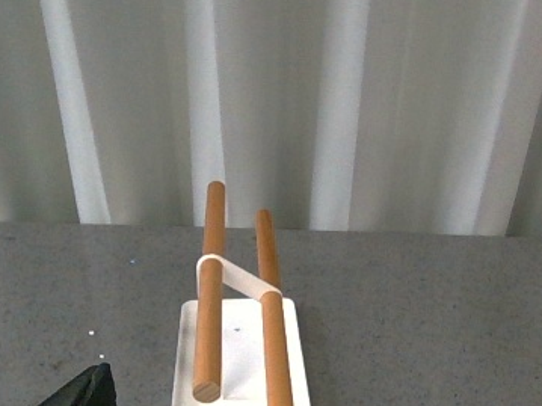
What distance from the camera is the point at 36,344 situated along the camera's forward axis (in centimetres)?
52.7

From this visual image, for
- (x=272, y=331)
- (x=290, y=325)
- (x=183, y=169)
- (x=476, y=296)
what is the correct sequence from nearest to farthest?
(x=272, y=331) → (x=290, y=325) → (x=476, y=296) → (x=183, y=169)

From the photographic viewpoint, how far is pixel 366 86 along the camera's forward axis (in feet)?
2.119

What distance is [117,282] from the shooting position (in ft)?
2.030

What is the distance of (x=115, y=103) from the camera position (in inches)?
26.42

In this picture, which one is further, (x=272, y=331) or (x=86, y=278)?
(x=86, y=278)

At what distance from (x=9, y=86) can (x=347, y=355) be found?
1.566ft

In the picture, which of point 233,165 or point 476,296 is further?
point 233,165

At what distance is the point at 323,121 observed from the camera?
2.236ft

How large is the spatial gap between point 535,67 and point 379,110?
0.164m

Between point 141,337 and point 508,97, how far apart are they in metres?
0.442

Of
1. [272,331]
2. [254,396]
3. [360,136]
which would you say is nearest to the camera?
[272,331]

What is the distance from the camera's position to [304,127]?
70.1cm

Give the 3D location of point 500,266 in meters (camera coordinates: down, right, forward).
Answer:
(0.072, 0.260, 0.667)

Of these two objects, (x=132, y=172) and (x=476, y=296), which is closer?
(x=476, y=296)

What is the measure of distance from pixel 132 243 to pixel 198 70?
0.207 meters

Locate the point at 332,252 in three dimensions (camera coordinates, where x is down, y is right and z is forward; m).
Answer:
(0.057, 0.071, 0.687)

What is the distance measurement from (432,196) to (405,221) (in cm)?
4.5

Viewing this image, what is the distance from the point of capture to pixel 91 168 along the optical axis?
2.275ft

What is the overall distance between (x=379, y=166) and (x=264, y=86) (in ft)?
0.523

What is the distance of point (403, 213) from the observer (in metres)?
0.746

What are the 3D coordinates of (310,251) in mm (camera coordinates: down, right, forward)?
(56, 45, 689)

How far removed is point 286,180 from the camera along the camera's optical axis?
734 mm
